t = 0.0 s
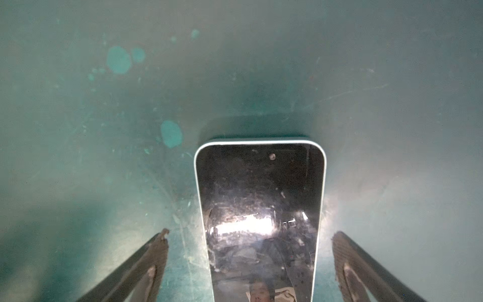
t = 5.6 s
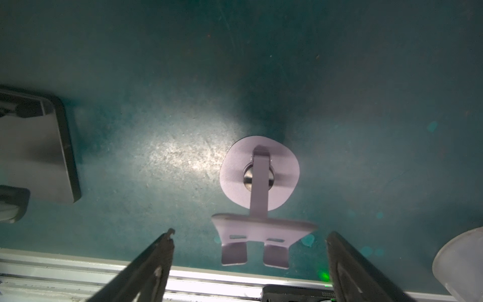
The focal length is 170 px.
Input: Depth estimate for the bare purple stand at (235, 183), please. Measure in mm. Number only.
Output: 187
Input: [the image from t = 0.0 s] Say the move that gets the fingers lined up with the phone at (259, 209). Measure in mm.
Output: right by 7; up by 12
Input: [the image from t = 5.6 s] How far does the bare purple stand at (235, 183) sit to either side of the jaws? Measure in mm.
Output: left by 14
